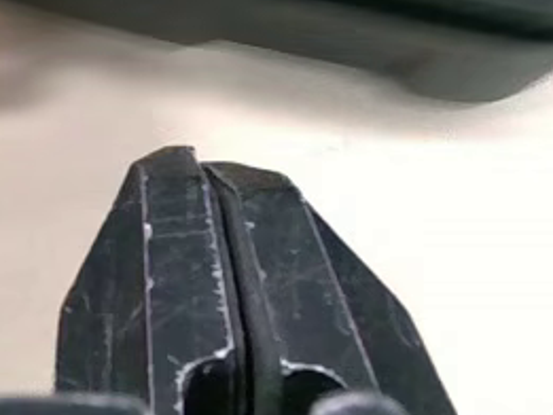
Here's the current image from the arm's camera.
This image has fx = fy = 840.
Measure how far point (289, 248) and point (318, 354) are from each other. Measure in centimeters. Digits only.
1.2
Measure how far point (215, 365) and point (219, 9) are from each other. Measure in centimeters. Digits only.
7.7
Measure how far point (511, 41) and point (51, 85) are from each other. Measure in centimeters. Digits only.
7.0
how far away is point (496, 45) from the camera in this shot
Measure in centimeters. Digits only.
13.0
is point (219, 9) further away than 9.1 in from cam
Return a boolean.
false
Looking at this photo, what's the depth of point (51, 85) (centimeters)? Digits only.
12.7
